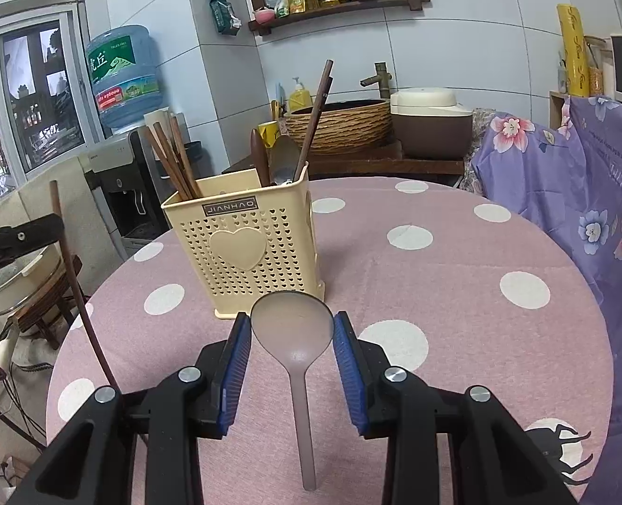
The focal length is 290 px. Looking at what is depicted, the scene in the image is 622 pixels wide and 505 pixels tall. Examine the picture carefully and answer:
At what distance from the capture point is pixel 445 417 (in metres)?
0.065

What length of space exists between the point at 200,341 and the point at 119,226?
0.987 metres

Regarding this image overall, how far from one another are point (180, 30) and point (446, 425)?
46.86 inches

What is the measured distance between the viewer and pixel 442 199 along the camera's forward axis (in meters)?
0.500

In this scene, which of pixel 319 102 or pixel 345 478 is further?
pixel 319 102

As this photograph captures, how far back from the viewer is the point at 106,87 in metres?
0.687

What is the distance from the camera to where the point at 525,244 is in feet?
1.130

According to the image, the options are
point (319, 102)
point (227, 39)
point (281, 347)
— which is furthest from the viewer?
point (227, 39)

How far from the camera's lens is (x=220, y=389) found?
0.074 meters

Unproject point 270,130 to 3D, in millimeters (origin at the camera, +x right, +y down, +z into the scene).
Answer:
(-162, -506, 1121)

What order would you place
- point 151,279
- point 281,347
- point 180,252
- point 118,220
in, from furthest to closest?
point 118,220
point 180,252
point 151,279
point 281,347

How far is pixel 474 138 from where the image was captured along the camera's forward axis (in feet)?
2.266

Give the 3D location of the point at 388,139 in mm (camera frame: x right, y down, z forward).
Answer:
(258, -366, 875)

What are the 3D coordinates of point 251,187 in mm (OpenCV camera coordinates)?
(-63, -70, 302)

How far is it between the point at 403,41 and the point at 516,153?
2.208 ft

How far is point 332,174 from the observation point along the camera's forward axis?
2.742 ft

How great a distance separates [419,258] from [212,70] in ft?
3.141

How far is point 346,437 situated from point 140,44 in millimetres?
1189

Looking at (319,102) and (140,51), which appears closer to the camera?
(319,102)

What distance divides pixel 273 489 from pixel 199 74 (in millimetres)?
1111

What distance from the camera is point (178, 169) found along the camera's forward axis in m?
0.282

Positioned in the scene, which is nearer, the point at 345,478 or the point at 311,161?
the point at 345,478

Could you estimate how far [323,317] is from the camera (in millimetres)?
130
